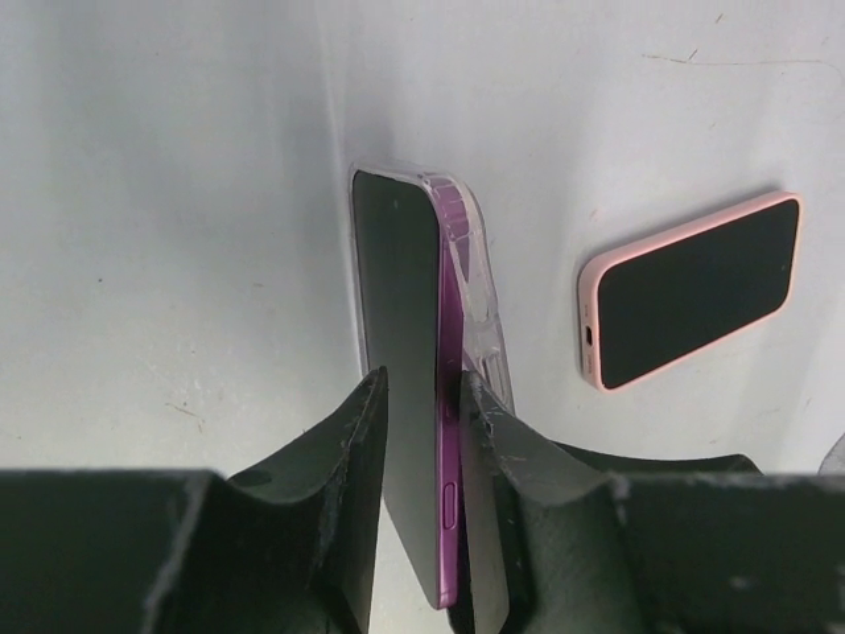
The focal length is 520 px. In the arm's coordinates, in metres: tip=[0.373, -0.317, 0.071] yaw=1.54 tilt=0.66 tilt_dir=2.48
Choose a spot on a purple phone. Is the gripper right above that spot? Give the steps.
Purple phone: at (403, 344)
Spot straight below the gripper: (411, 373)
Gap right in the image ≈ 0.002 m
Gap up in the image ≈ 0.005 m
Image right, in the arm's axes = (cos(yaw), sin(yaw)) = (cos(1.54), sin(1.54)) = (0.031, 1.000)
Image up, in the arm's axes = (-sin(yaw), cos(yaw)) = (-1.000, 0.031)
Move = gap right × image right + gap up × image up = 0.002 × (0.031, 1.000) + 0.005 × (-1.000, 0.031) = (-0.005, 0.002) m
Target = tip + move = (0.373, -0.317) + (-0.005, 0.002) = (0.368, -0.315) m
Length of the move = √((-0.005)² + 0.002²) = 0.005 m
Lined up (within 0.02 m)? 0.005 < 0.02, so yes
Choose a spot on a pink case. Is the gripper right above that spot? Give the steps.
Pink case: at (689, 291)
Spot straight below the gripper: (411, 373)
Gap right in the image ≈ 0.178 m
Gap up in the image ≈ -0.013 m (as if seen from straight overhead; perspective puts the point's pixel above the landing spot)
Image right, in the arm's axes = (cos(yaw), sin(yaw)) = (cos(1.54), sin(1.54)) = (0.031, 1.000)
Image up, in the arm's axes = (-sin(yaw), cos(yaw)) = (-1.000, 0.031)
Move = gap right × image right + gap up × image up = 0.178 × (0.031, 1.000) + (-0.013) × (-1.000, 0.031) = (0.019, 0.178) m
Target = tip + move = (0.373, -0.317) + (0.019, 0.178) = (0.392, -0.139) m
Length of the move = √(0.019² + 0.178²) = 0.179 m
Lined up (within 0.02 m)? 0.179 ≥ 0.02, so no
